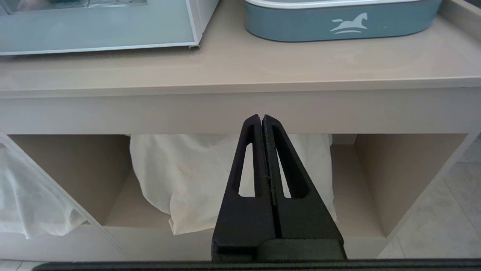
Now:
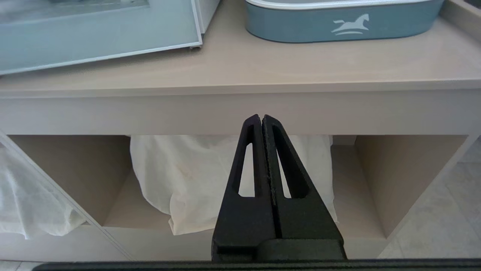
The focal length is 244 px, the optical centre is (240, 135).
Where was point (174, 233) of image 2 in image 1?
[174, 233]
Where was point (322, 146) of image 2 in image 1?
[322, 145]
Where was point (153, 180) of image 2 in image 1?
[153, 179]
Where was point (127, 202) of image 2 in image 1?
[127, 202]
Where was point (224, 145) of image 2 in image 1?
[224, 144]
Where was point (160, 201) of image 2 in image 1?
[160, 201]
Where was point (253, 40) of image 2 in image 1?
[252, 39]
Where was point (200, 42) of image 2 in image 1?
[195, 42]
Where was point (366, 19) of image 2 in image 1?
[365, 17]
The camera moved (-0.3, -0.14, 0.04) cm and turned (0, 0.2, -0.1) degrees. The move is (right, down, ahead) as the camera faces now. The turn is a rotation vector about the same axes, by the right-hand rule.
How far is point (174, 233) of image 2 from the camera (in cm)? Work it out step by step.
Match in image 1: (174, 233)
Lens distortion: small
Corrected for the turn = (174, 233) rotated by (0, -0.2, 0.1) degrees = (173, 233)
Shift in x = 173 - 174 = -1 px, too small to triangulate
Depth ≈ 69.1 cm
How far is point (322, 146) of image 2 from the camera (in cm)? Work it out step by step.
Match in image 1: (322, 145)
Lens distortion: small
Corrected for the turn = (322, 145) rotated by (0, -0.2, 0.1) degrees = (321, 145)
Shift in x = 321 - 322 = -1 px, too small to triangulate
Depth ≈ 58.8 cm
